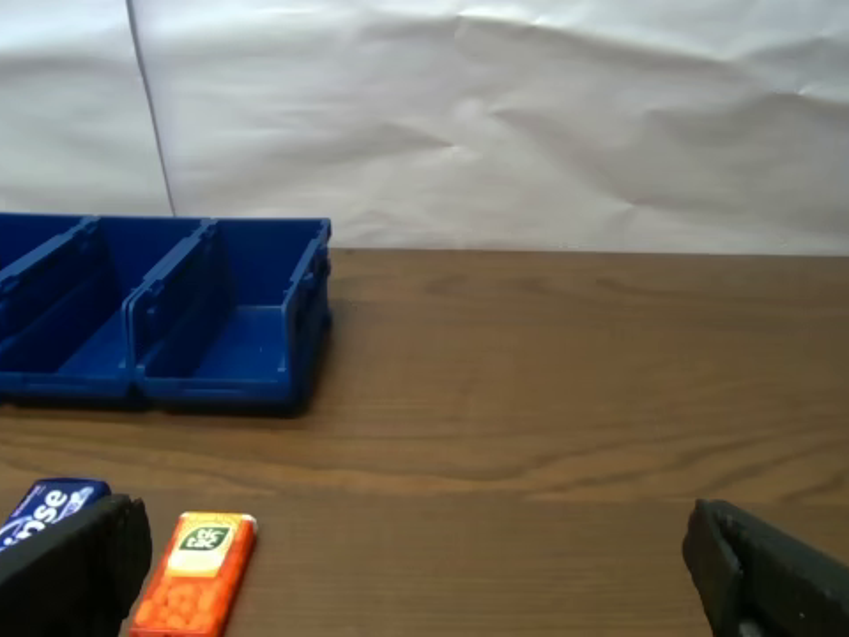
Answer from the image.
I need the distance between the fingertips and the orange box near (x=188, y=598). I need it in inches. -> From the fingertips, the distance to the orange box near (x=188, y=598) comes to 8.0 inches.
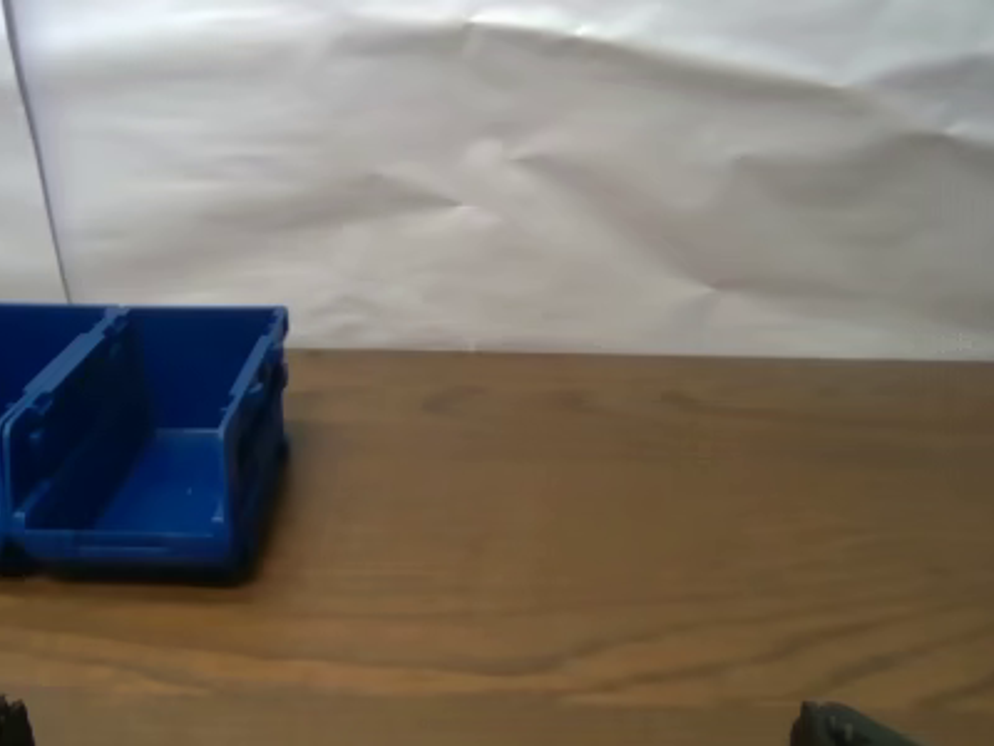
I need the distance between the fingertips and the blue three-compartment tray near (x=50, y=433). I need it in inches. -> From the fingertips, the distance to the blue three-compartment tray comes to 12.9 inches.
